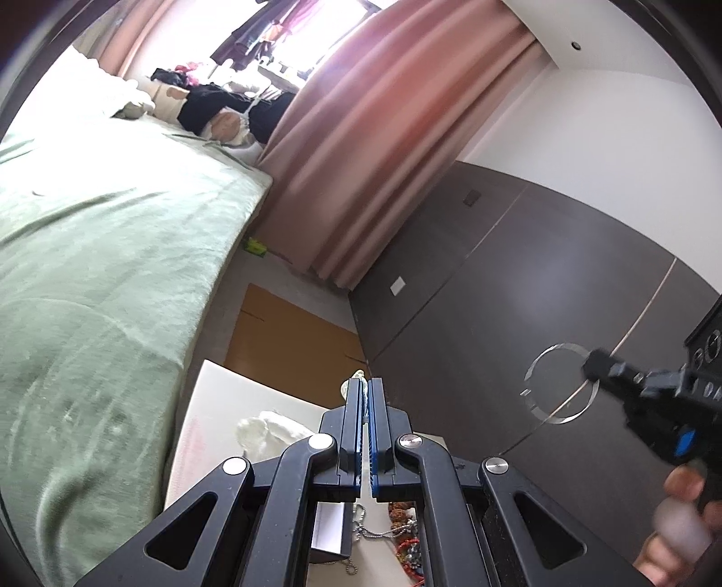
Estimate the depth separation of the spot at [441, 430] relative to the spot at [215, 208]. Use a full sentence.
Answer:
The spot at [441, 430] is more remote from the camera than the spot at [215, 208] by 24.5 centimetres.
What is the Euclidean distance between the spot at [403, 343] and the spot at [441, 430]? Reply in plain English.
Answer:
Straight-line distance, the spot at [403, 343] to the spot at [441, 430]: 45.5 centimetres.
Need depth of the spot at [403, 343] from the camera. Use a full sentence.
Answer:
From the lens, the spot at [403, 343] is about 122.5 centimetres away.
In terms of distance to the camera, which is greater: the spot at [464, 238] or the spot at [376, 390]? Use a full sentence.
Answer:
Measured from the camera, the farther of the spot at [464, 238] and the spot at [376, 390] is the spot at [464, 238].
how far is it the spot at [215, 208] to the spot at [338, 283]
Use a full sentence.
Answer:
distance from the spot at [215, 208] to the spot at [338, 283] is roughly 113.7 centimetres
